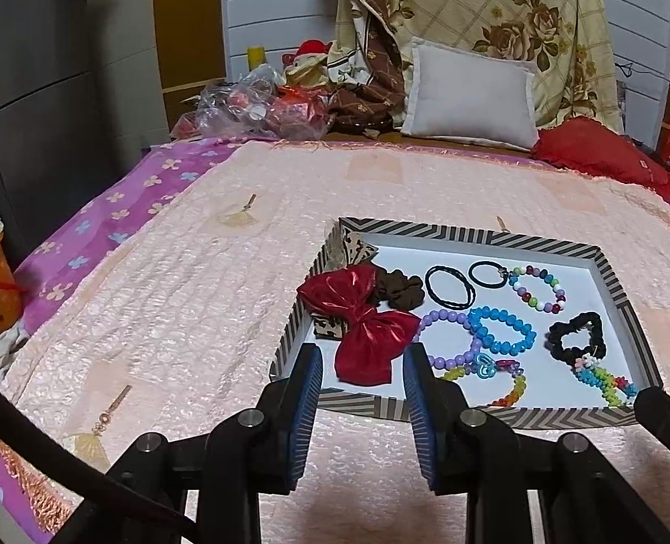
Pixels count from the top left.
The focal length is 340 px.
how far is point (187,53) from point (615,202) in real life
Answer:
approx. 149.1 cm
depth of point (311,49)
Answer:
approx. 98.3 cm
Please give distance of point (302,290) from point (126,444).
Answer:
approx. 20.9 cm
